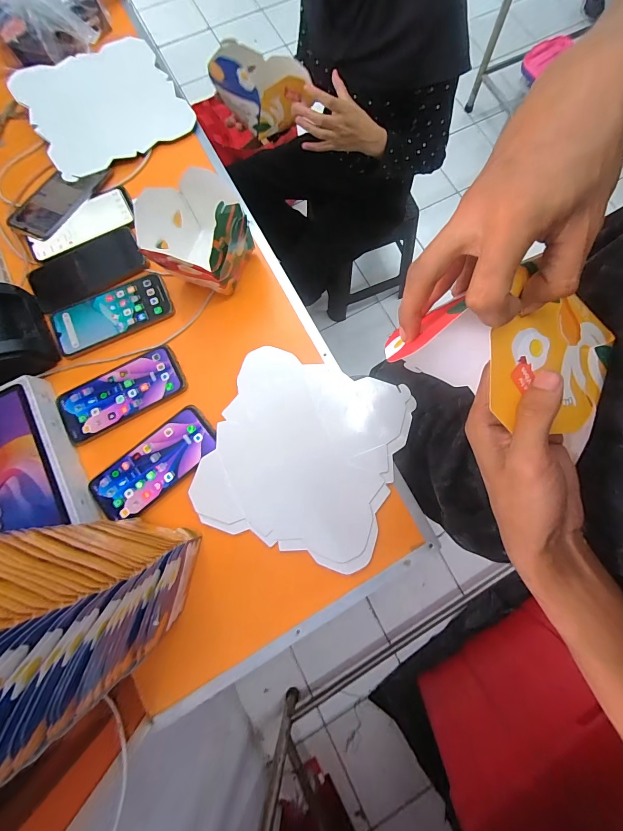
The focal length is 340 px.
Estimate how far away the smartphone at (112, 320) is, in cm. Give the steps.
Edges: (55, 338), (166, 291)
Real span across the line of sight ≈ 18.1 cm
Apparent span = sqrt((166 - 55)^2 + (338 - 291)^2) = 121 px
Depth = focal length * real span / apparent span = 340 * 18.1 / 121 = 50.9 cm
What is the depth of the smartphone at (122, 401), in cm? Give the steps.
Edges: (63, 424), (179, 366)
Real span across the line of sight ≈ 18.5 cm
Apparent span = sqrt((179 - 63)^2 + (424 - 366)^2) = 130 px
Depth = focal length * real span / apparent span = 340 * 18.5 / 130 = 48.4 cm
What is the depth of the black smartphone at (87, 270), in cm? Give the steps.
Edges: (33, 294), (139, 249)
Real span across the line of sight ≈ 18.0 cm
Apparent span = sqrt((139 - 33)^2 + (294 - 249)^2) = 115 px
Depth = focal length * real span / apparent span = 340 * 18.0 / 115 = 53.2 cm
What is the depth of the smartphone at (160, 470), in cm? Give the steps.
Edges: (100, 509), (209, 425)
Real span across the line of sight ≈ 18.6 cm
Apparent span = sqrt((209 - 100)^2 + (509 - 425)^2) = 138 px
Depth = focal length * real span / apparent span = 340 * 18.6 / 138 = 45.8 cm
